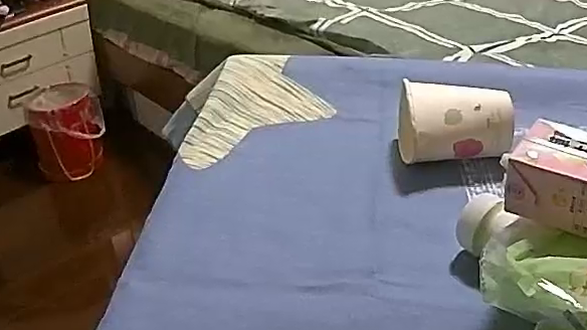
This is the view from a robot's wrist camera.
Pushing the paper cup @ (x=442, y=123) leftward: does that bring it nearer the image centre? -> yes
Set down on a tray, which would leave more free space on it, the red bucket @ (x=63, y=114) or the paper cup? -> the paper cup
